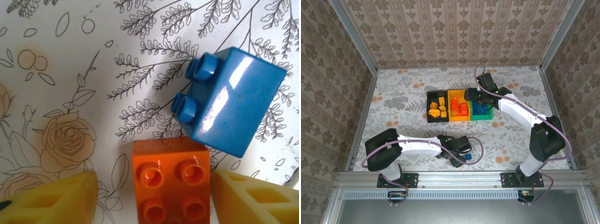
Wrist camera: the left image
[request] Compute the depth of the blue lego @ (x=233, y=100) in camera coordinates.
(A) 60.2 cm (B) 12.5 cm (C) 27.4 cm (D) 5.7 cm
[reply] (D)
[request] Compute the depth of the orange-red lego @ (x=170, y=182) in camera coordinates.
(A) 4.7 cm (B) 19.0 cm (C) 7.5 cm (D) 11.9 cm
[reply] (C)
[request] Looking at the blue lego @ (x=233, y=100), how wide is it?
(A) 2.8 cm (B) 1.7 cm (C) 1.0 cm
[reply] (A)
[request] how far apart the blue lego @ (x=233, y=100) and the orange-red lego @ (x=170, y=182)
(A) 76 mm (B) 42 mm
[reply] (B)
